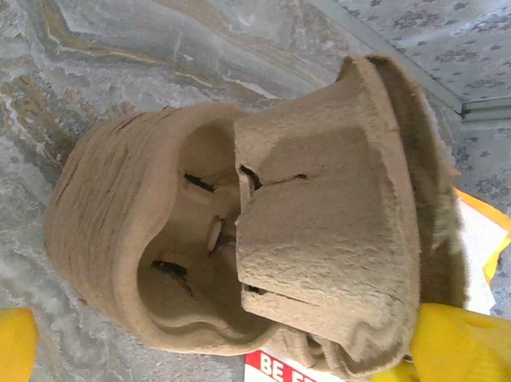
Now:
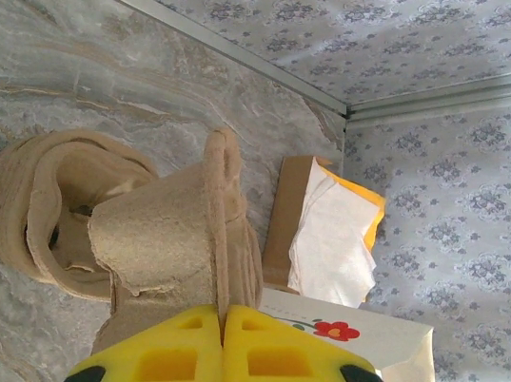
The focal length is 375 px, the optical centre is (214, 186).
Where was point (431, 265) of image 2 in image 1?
out of view
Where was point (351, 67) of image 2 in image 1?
[496, 54]
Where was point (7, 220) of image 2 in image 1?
[107, 261]
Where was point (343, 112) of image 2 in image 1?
[459, 110]
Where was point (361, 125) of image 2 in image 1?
[477, 128]
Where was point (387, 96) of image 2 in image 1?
out of view
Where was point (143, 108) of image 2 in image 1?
[252, 89]
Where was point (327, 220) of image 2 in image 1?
hidden
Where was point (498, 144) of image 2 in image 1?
out of view
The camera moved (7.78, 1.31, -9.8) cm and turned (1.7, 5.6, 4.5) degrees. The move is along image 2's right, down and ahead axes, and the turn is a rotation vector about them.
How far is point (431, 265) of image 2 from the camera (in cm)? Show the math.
Match in image 1: out of view, so can't triangulate
Depth by eye ≈ 67.5 cm
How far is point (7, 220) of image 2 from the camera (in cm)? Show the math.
Match in image 1: (107, 261)
Lens distortion: small
Without the rotation = (107, 261) rotated by (-1.7, -5.6, -4.5) degrees = (72, 285)
Parallax in x = 72 - 7 = 65 px
Pixels from centre = 72 - 214 = -142 px
Depth = (focal length · move right - pixels from centre · move ahead) / parallax = (375 · 7.78 - (-142) · (-9.8)) / 65 = (2917.5 - 1391.6) / 65 = 1525.9 / 65 = 23.5 cm
